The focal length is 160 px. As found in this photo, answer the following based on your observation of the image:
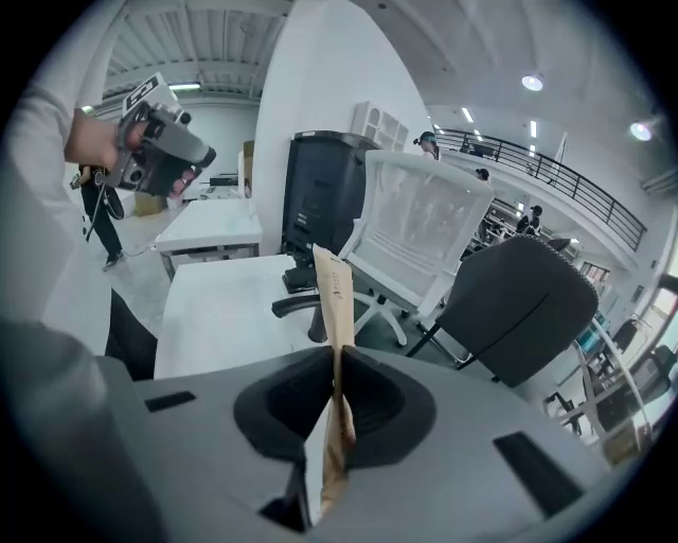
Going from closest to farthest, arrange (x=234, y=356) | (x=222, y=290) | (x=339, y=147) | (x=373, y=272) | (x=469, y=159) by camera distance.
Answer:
(x=234, y=356), (x=222, y=290), (x=373, y=272), (x=339, y=147), (x=469, y=159)

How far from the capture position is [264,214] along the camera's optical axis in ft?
3.908

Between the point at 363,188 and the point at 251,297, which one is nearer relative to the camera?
the point at 251,297

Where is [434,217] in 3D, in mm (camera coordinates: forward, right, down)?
(458, 312, -165)

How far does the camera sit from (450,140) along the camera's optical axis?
3.565m

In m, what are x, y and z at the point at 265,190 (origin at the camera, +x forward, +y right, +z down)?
(1.082, -0.554, -0.598)

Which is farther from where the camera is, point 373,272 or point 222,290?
point 373,272

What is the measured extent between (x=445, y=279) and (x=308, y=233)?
35.69 inches

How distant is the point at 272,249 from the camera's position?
4.589 feet

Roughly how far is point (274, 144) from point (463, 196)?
1.174 m

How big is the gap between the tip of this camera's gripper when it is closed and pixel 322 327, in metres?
0.206

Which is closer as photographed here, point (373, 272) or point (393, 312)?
point (373, 272)

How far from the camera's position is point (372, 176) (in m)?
0.551

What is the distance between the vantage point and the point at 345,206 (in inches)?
38.50

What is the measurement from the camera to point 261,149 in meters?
0.884

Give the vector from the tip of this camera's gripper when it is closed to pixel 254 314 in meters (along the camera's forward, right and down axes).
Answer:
(0.248, -0.195, 0.057)

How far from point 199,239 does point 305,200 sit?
2.371 ft

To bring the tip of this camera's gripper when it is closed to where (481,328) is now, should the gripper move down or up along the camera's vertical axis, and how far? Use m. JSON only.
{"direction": "down", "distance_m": 0.124}

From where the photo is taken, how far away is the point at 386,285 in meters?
0.621

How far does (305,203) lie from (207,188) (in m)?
1.112

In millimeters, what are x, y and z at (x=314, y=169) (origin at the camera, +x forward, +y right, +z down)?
(925, -156, -642)

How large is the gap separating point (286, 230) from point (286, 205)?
8.54 inches

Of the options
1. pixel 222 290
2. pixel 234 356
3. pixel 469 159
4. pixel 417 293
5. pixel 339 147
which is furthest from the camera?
pixel 469 159

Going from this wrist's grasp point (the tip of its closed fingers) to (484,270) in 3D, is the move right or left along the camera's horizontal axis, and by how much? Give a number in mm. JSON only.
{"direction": "right", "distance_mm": 395}

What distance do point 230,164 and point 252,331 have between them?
273.7cm

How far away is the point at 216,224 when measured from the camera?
634 millimetres

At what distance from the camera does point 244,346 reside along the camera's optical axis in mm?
283
